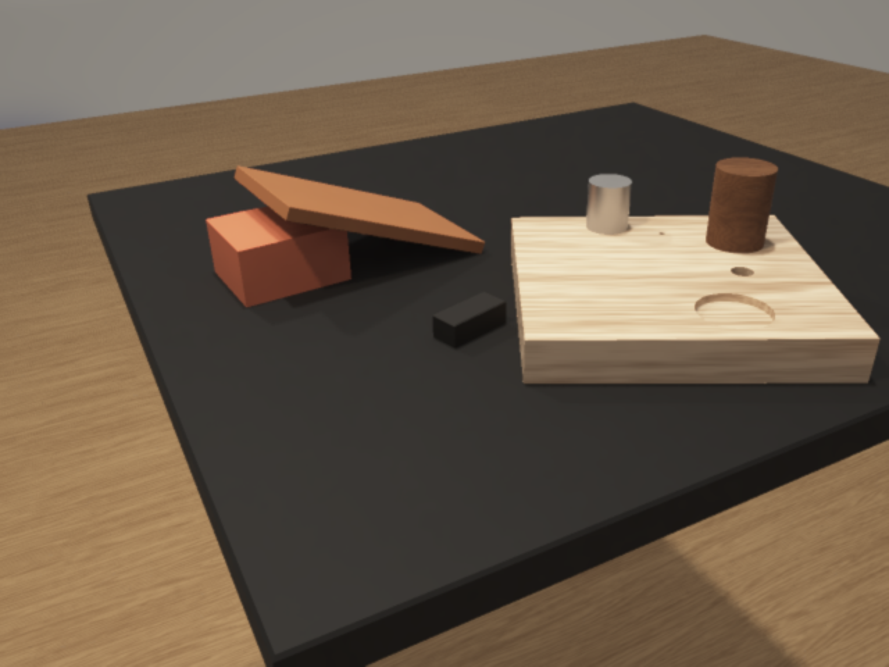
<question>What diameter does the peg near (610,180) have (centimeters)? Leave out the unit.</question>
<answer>3.3</answer>
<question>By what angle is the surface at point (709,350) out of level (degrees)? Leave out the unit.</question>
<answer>90</answer>
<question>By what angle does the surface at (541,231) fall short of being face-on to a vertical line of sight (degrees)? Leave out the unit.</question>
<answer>0</answer>
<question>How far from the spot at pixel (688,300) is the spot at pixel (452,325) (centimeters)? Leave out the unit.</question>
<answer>15.8</answer>
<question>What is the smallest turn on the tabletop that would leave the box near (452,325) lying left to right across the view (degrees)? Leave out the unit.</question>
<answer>43</answer>
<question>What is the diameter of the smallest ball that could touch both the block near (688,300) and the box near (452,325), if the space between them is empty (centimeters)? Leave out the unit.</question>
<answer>0.8</answer>
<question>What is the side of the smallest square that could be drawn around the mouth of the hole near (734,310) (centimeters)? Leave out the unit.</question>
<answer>5.0</answer>
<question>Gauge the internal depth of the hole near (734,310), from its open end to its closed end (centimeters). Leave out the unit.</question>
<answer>0.6</answer>
